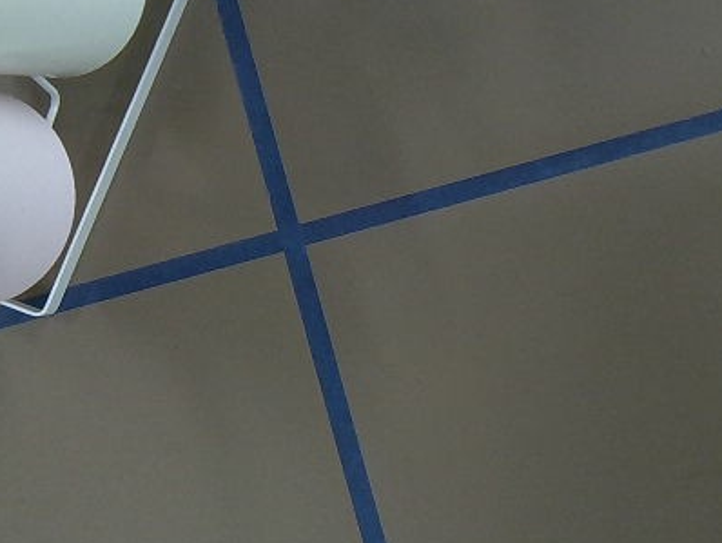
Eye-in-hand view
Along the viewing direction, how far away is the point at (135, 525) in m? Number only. 0.379
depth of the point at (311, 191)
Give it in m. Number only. 0.384
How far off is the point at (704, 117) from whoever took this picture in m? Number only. 0.388
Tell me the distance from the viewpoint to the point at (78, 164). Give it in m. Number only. 0.380
